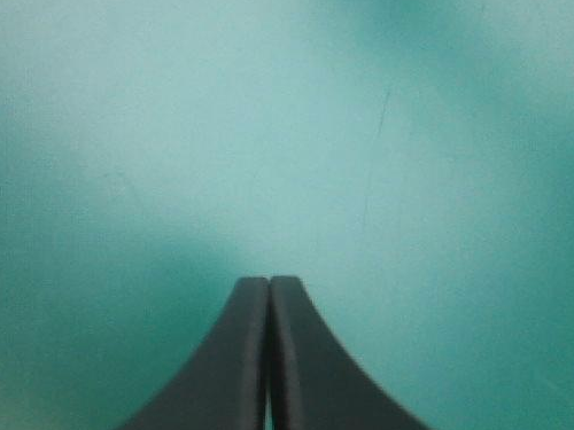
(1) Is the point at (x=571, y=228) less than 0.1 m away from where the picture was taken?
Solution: no
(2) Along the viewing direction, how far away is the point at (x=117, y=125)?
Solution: 0.220 m
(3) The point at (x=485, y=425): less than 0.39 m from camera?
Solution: yes
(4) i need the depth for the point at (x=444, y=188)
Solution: 0.238 m
